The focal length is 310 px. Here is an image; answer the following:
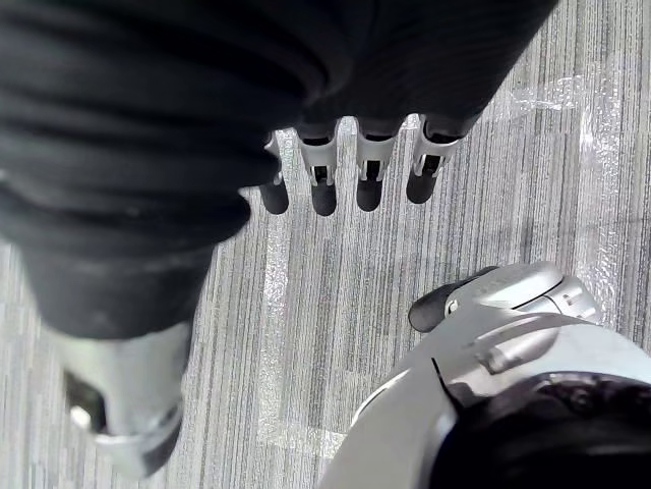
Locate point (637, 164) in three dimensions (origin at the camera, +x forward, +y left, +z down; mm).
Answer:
(472, -499, -143)

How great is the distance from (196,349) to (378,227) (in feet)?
1.563

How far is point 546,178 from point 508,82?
0.179m

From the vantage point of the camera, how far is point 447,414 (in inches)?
4.40

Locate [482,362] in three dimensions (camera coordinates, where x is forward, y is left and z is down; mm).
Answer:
(128, -68, 44)

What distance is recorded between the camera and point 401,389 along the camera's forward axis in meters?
0.132

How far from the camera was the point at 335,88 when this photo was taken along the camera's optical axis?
2.96 inches

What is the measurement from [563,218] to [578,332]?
478 mm

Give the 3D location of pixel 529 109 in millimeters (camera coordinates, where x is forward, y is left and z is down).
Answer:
(516, -356, -246)

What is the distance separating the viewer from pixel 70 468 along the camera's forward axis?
2.641 feet

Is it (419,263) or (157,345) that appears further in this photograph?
(419,263)

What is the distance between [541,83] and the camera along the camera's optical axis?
512mm

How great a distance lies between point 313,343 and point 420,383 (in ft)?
1.647

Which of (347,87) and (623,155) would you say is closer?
(347,87)

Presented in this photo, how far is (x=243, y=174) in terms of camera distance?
63 millimetres

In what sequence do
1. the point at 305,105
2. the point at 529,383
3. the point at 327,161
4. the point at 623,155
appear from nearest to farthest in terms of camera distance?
the point at 305,105 < the point at 529,383 < the point at 327,161 < the point at 623,155

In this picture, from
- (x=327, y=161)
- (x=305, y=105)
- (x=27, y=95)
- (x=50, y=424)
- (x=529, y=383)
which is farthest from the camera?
(x=50, y=424)

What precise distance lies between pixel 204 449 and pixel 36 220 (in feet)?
2.601

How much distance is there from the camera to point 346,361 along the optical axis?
0.595m

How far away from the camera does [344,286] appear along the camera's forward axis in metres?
0.597

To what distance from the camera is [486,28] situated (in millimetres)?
61

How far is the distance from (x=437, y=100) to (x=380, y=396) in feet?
0.387

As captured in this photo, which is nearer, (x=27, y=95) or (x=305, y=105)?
(x=27, y=95)
